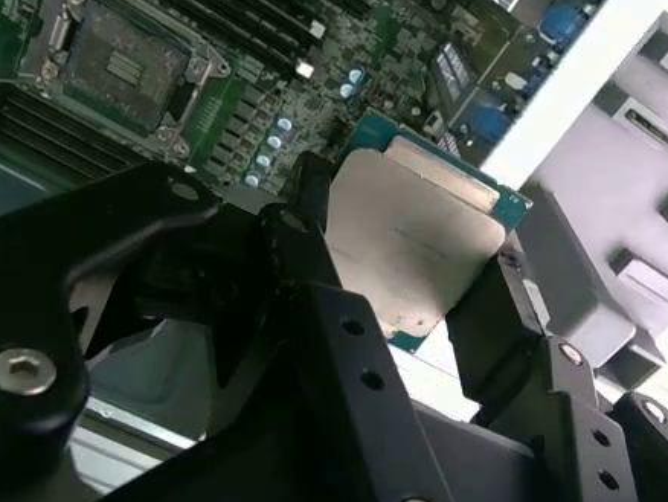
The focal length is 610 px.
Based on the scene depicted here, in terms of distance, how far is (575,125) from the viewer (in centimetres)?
35.8

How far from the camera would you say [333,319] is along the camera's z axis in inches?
3.31

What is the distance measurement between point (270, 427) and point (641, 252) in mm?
386

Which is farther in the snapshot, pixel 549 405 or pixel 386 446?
pixel 549 405

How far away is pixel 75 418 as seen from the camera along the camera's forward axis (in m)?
0.062

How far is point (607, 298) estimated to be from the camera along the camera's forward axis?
271mm

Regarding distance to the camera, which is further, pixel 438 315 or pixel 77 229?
pixel 438 315

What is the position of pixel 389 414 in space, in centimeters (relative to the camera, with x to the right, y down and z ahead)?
(0.7, 2.0, 7.3)

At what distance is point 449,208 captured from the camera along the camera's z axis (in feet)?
0.449

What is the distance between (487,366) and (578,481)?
0.050 meters

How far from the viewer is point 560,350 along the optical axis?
0.117 m

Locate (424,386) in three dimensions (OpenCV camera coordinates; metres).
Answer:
(0.056, 0.084, 0.370)

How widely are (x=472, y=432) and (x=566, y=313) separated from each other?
20.5cm

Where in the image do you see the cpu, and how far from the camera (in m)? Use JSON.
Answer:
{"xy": [411, 240], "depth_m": 0.141}

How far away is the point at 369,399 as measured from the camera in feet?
0.241

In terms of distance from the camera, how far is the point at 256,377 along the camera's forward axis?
9.4 centimetres

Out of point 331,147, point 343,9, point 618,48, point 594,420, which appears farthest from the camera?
point 331,147

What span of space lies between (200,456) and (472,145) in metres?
0.203
